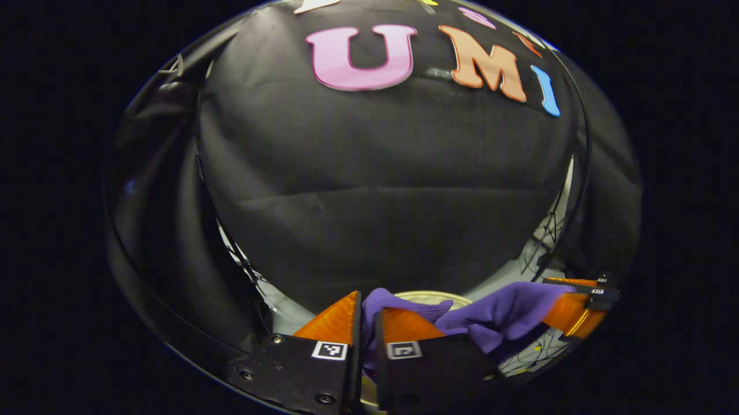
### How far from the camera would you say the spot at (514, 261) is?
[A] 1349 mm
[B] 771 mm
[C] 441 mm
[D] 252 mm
[B] 771 mm

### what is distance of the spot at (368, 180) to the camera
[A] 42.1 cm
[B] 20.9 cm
[A] 42.1 cm

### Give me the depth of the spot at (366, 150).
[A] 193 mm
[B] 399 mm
[B] 399 mm

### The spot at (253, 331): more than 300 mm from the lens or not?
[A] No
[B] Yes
[B] Yes

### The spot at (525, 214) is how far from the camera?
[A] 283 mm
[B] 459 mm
[B] 459 mm

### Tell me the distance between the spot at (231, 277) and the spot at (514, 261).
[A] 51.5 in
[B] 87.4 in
[A] 51.5 in

